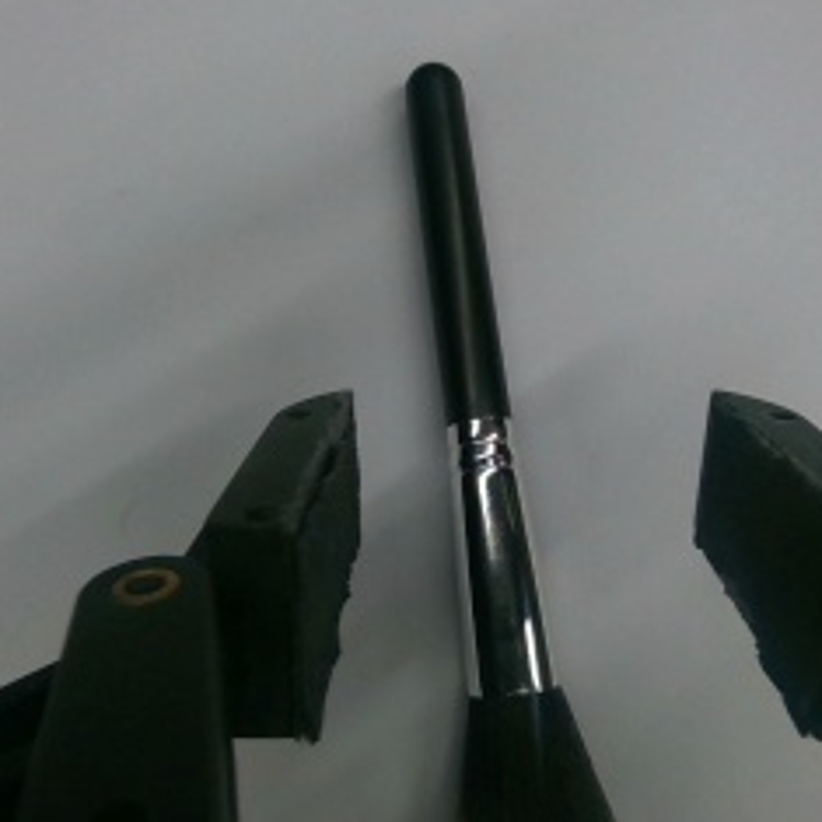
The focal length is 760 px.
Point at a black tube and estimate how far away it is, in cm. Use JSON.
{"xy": [473, 376], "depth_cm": 13.6}
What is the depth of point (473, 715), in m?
0.123
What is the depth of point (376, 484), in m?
0.140
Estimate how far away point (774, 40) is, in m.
0.168
